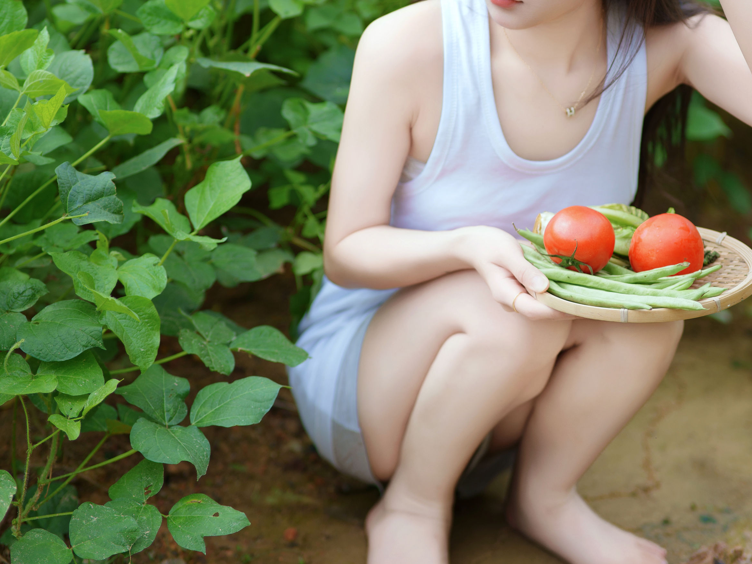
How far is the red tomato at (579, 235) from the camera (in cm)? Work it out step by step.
Edge pixels: (543, 239), (614, 239)
True size ≈ 7.1 cm
Apparent size = 614 - 543 = 71 px
Focal length ≈ 3200 px
Distance from the camera = focal length * true size / apparent size = 3200 * 7.1 / 71 = 320.0 cm
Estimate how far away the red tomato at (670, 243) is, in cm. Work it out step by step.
Edge pixels: (628, 248), (704, 248)
True size ≈ 7.5 cm
Apparent size = 704 - 628 = 76 px
Distance from the camera = focal length * true size / apparent size = 3200 * 7.5 / 76 = 315.8 cm
